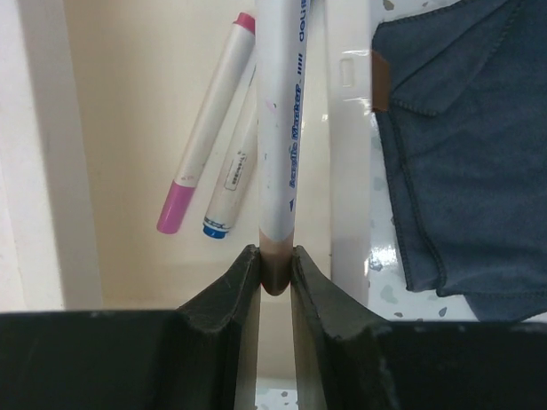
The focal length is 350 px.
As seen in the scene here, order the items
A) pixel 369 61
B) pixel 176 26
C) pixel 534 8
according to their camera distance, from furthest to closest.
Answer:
pixel 534 8
pixel 176 26
pixel 369 61

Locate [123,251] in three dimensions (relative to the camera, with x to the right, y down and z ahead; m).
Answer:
(-0.091, 0.028, 0.213)

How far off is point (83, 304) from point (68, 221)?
3.3 centimetres

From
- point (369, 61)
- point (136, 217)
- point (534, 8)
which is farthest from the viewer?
point (534, 8)

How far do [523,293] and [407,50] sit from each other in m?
0.242

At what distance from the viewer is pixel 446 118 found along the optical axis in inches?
11.58

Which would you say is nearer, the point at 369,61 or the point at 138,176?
the point at 369,61

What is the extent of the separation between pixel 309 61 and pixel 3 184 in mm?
141

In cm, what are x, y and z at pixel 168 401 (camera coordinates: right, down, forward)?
(-1.1, 2.0, 3.4)

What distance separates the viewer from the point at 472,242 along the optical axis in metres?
0.309

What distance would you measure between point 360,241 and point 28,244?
116 millimetres

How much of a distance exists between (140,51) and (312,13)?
3.69 inches

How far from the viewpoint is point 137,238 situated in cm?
21.0

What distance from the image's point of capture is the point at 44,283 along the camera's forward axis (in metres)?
0.124

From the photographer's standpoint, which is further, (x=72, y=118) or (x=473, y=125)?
(x=473, y=125)

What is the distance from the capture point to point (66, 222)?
12.5 cm

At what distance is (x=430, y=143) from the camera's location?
0.303m

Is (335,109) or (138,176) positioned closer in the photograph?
(335,109)

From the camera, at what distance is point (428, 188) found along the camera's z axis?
1.028ft

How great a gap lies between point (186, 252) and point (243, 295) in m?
0.124

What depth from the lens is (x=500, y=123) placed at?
11.41 inches

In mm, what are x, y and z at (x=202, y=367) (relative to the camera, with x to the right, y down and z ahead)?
(-10, 22, 47)

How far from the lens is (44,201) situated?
0.389 ft
